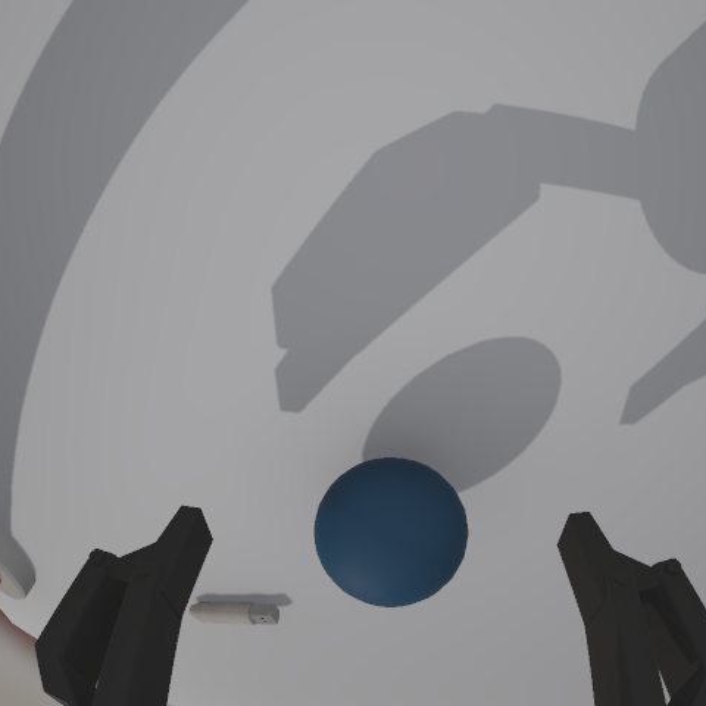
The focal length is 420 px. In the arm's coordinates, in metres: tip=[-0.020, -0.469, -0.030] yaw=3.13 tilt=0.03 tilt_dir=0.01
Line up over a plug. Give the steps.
Plug: at (234, 612)
Spot straight below the gripper: (388, 472)
Error right in the picture ≈ -0.072 m
Error up in the picture ≈ -0.093 m
Picture right, in the arm's axes = (cos(yaw), sin(yaw)) = (cos(3.13), sin(3.13)) = (-1.000, 0.012)
Picture up, in the arm's axes = (-sin(yaw), cos(yaw)) = (-0.012, -1.000)
Move = error right × picture right + error up × picture up = -0.072 × (-1.000, 0.012) + (-0.093) × (-0.012, -1.000) = (0.073, 0.092) m
Target = tip + move = (-0.020, -0.469) + (0.073, 0.092) = (0.053, -0.377) m
Distance to move = √(0.073² + 0.092²) = 0.117 m
Lined up to begin with (within 0.02 m)? 0.117 ≥ 0.02, so no
